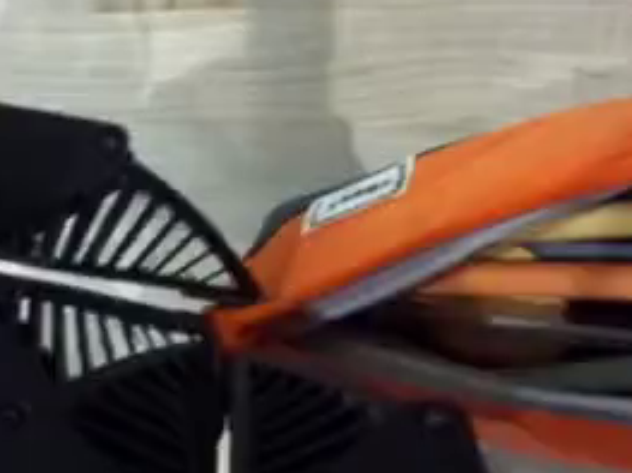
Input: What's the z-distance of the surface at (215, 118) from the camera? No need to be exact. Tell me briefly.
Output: Close to 362 millimetres.
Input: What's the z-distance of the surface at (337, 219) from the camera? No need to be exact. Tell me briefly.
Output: Close to 259 millimetres.
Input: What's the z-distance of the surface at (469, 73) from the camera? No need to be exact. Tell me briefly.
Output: Close to 314 millimetres.
